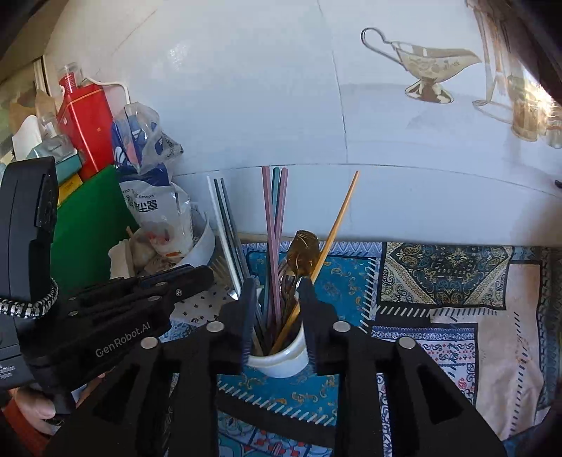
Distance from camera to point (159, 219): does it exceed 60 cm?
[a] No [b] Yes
a
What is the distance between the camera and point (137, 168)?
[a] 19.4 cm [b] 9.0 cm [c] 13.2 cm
a
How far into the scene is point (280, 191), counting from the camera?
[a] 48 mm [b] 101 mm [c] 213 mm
c
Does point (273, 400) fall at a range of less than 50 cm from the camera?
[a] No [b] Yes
b
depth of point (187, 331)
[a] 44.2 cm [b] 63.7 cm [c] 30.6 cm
c
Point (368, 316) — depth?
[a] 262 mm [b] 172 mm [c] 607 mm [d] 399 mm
a
